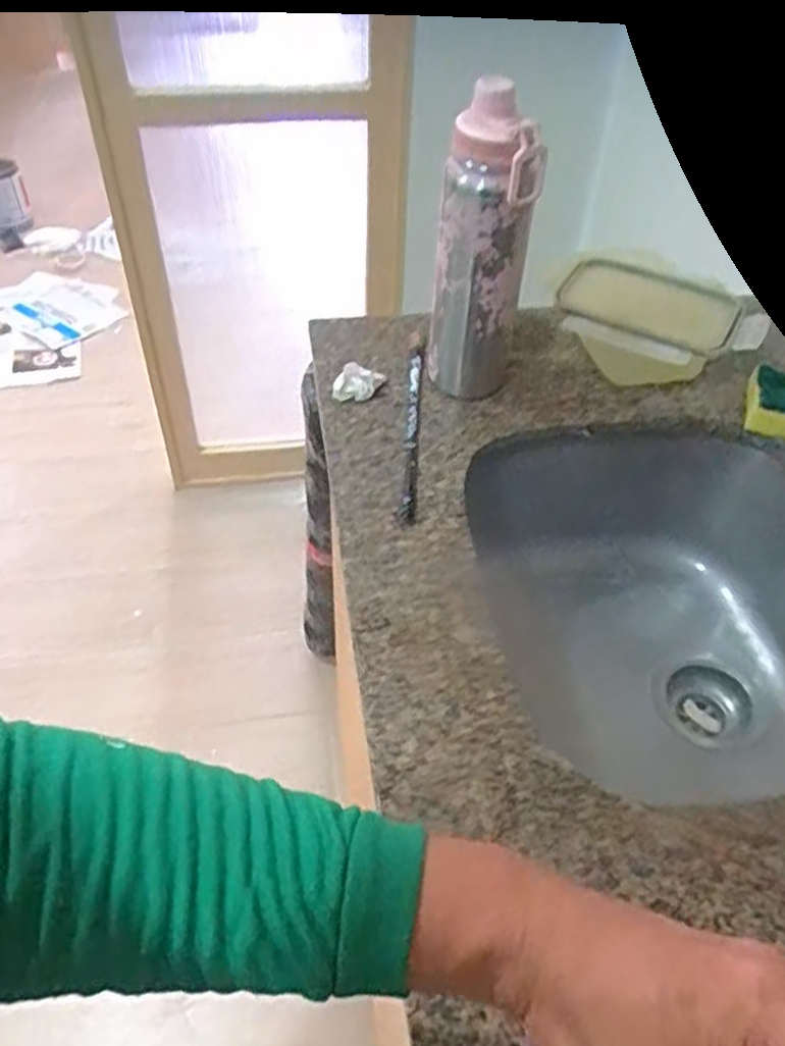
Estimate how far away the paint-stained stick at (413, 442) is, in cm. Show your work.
Opposite edges: (418, 337), (406, 525)
True size ~ 17.6 cm
Size in pixels = sqrt((418 - 406)**2 + (525 - 337)**2) = 188 px
Focal length ~ 800 px
Depth = focal length * true size / size in pixels = 800 * 17.6 / 188 = 74.9 cm
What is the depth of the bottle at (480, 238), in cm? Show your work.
Opposite edges: (512, 81), (446, 395)
True size ~ 28.7 cm
Size in pixels = sqrt((512 - 446)**2 + (395 - 81)**2) = 321 px
Depth = focal length * true size / size in pixels = 800 * 28.7 / 321 = 71.5 cm
